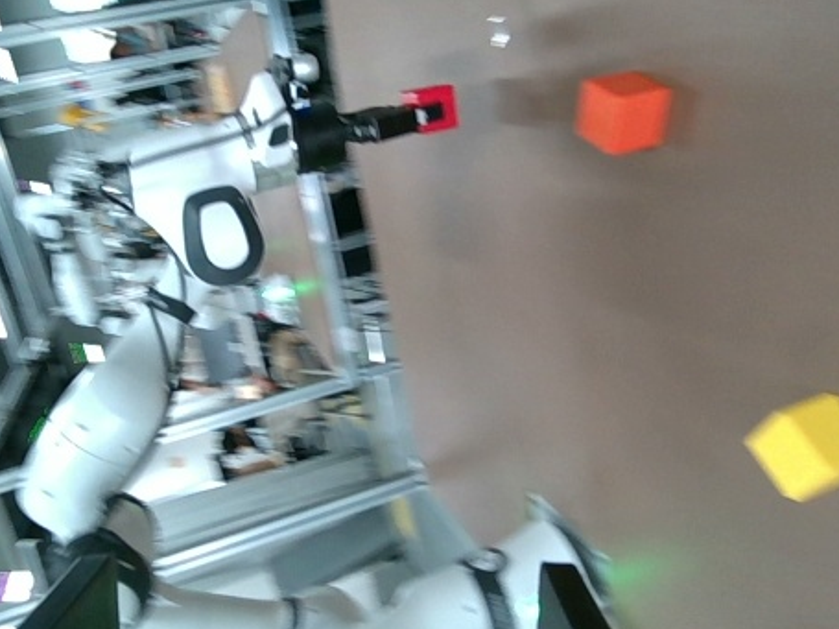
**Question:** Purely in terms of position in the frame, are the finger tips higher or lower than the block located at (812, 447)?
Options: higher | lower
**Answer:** lower

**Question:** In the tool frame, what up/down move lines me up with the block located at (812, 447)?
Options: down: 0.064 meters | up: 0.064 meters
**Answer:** down: 0.064 meters

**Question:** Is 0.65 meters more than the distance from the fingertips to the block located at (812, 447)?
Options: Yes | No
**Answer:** Yes

